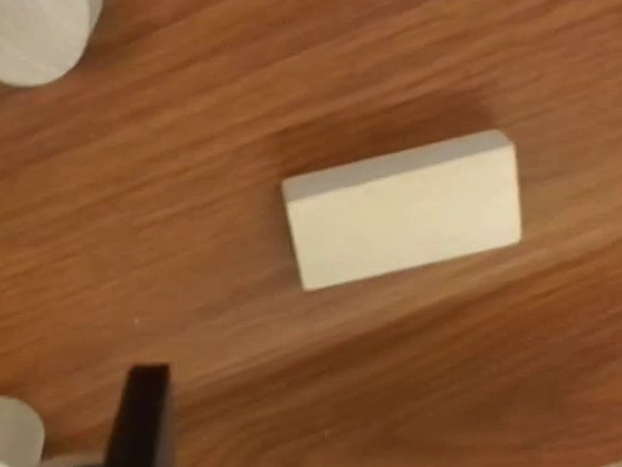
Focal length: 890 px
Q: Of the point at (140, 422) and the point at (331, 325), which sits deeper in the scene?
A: The point at (331, 325)
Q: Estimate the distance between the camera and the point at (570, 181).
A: Approximately 10.1 inches
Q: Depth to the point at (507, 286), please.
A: Approximately 10.7 inches
